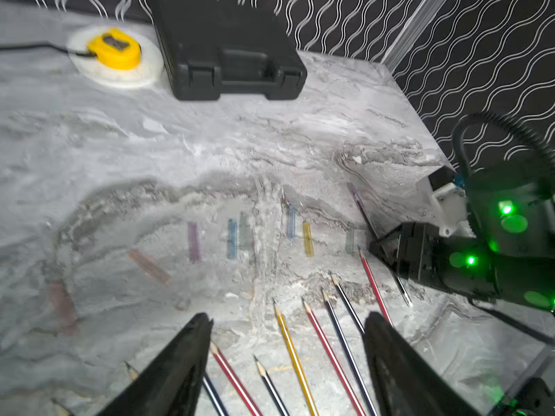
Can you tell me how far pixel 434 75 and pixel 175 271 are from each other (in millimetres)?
755

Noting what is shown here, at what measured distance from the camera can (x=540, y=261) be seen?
0.177 m

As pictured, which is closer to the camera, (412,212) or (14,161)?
(14,161)

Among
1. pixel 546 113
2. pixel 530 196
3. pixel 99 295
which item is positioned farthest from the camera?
pixel 546 113

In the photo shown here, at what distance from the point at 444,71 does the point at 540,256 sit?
59.8 cm

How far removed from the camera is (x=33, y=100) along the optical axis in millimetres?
297

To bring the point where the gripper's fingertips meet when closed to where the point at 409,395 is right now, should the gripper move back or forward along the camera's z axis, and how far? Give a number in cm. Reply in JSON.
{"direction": "back", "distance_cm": 3.3}

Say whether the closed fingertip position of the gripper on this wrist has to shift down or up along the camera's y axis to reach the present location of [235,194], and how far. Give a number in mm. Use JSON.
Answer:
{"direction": "up", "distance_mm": 65}

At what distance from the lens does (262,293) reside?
285 mm

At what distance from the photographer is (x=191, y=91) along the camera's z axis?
352 millimetres

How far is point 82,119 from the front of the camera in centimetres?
30.6

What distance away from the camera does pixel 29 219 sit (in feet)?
0.806

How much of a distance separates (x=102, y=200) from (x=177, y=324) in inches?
6.11

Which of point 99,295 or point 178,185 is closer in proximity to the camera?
point 99,295

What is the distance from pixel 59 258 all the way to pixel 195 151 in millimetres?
184

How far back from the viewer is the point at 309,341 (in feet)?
0.914

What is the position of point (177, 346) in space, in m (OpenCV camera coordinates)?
(-0.032, 0.042, 0.079)

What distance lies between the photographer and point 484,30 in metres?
0.489

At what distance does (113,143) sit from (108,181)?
0.176 ft

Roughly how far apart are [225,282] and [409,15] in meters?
0.785

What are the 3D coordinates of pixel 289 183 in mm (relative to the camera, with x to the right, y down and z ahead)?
(20, -38, 369)

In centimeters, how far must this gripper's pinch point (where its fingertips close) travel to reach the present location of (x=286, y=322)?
19.9

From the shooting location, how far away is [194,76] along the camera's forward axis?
332 millimetres

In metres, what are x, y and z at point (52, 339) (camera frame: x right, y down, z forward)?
(-0.193, 0.105, 0.216)

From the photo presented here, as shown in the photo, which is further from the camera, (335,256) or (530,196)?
(335,256)

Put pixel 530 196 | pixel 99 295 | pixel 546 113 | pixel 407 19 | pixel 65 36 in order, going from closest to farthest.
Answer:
1. pixel 530 196
2. pixel 99 295
3. pixel 65 36
4. pixel 546 113
5. pixel 407 19

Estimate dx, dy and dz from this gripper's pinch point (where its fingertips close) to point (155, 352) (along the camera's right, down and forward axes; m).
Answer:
(-0.120, 0.081, 0.136)
